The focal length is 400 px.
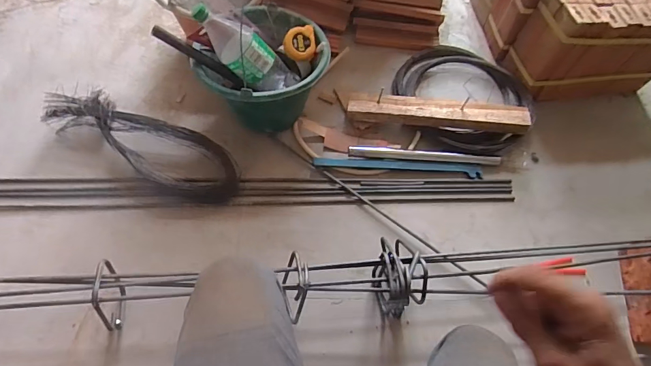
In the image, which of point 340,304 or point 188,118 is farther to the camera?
point 188,118

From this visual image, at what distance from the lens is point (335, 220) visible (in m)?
0.839

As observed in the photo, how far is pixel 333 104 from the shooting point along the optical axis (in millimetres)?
980

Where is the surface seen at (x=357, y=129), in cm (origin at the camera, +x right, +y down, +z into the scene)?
(7.4, -12.4, 94.0)

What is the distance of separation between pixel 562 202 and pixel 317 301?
1.871ft

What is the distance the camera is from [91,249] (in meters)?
0.785

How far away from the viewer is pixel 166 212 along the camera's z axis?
82.6 centimetres

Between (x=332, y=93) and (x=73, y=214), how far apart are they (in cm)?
62.7

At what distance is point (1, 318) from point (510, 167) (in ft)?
3.444

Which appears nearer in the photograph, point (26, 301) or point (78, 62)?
point (26, 301)

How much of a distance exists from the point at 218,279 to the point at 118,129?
0.515m

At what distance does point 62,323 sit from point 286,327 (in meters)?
0.465

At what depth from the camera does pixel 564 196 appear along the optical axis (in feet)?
2.889

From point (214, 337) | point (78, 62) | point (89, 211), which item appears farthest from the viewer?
point (78, 62)

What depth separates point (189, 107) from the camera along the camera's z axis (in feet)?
3.198

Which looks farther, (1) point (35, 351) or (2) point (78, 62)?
(2) point (78, 62)

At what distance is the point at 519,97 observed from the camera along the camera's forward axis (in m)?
0.976

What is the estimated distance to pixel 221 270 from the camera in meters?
0.539

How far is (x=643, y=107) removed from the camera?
3.225 feet

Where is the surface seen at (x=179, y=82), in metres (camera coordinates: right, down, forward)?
(-0.366, -0.252, 1.008)

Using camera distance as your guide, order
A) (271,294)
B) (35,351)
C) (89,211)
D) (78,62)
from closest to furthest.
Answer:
(271,294) < (35,351) < (89,211) < (78,62)

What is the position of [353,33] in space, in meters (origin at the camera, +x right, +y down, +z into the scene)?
(0.076, -0.403, 1.089)

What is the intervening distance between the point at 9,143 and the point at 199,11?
1.833 feet
